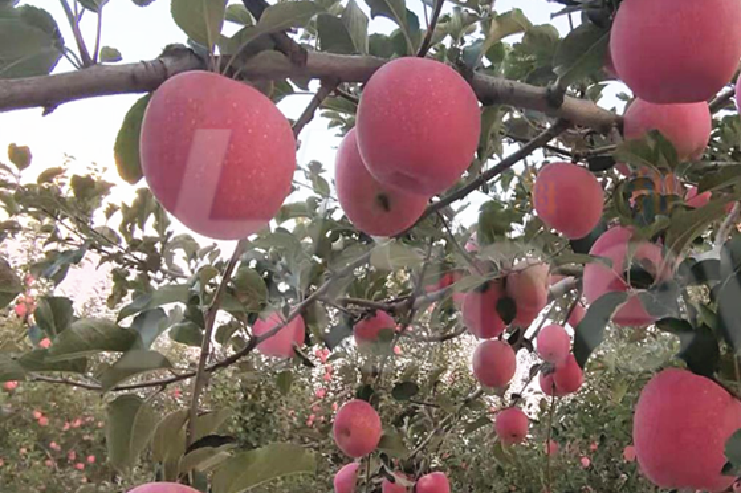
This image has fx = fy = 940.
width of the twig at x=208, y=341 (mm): 6
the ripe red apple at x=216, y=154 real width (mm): 89
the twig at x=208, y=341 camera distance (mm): 655
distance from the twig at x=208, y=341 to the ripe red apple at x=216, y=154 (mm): 163
